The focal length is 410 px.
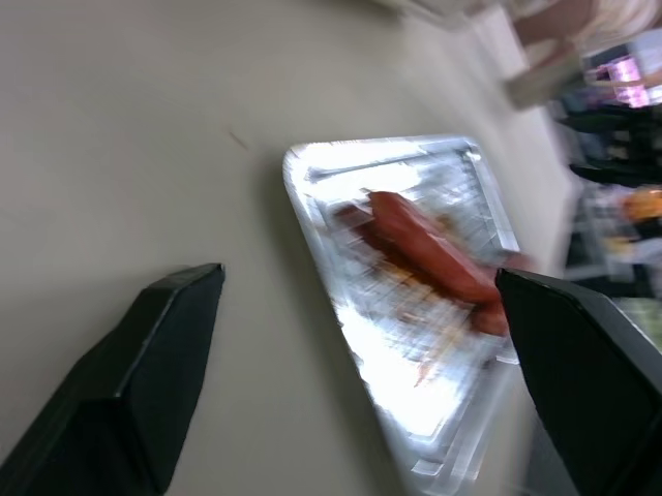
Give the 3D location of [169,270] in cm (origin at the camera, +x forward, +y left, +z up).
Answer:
(9.7, 3.9, -0.5)

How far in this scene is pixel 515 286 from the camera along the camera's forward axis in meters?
0.092

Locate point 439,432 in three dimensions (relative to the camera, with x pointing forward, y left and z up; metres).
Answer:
(0.155, -0.041, -0.070)

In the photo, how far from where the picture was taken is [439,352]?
173 millimetres

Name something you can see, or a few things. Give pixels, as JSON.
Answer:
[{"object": "tray", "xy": [415, 412]}]

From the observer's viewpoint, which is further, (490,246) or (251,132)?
(490,246)

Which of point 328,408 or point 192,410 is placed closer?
point 192,410

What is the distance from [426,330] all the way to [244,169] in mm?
101

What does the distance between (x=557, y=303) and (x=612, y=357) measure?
0.60 inches

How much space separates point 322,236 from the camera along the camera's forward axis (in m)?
0.131

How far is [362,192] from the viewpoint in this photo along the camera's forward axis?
0.165 m

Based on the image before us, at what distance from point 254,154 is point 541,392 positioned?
0.098 meters

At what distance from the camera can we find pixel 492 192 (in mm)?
295

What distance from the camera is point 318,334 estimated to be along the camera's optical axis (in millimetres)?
124

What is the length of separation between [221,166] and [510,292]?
83mm

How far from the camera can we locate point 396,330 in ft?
0.511

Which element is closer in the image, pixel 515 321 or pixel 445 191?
pixel 515 321

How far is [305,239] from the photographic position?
134 mm
